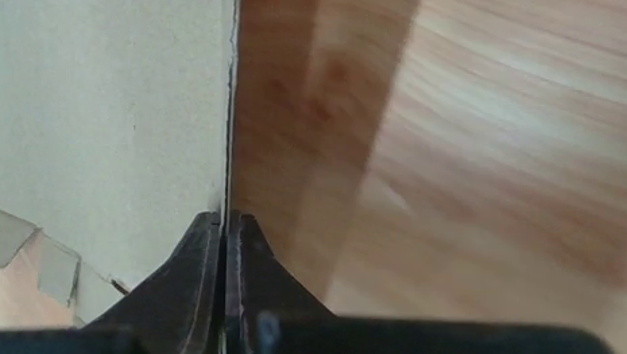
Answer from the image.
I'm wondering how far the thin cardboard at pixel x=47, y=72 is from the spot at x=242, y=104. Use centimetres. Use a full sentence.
A straight line from the spot at x=242, y=104 to the thin cardboard at pixel x=47, y=72 would be 7.6 cm long.
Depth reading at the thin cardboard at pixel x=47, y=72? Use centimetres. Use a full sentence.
The thin cardboard at pixel x=47, y=72 sits 18.7 cm from the camera.
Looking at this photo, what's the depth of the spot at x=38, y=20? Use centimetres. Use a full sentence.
Along the camera's viewing axis, the spot at x=38, y=20 is 18.2 cm out.
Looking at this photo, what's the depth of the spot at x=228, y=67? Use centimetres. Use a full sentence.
Looking through the camera, the spot at x=228, y=67 is about 15.4 cm away.
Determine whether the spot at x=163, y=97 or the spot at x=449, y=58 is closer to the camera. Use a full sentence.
Comparing the spot at x=163, y=97 and the spot at x=449, y=58, the smaller distance from the camera belongs to the spot at x=449, y=58.
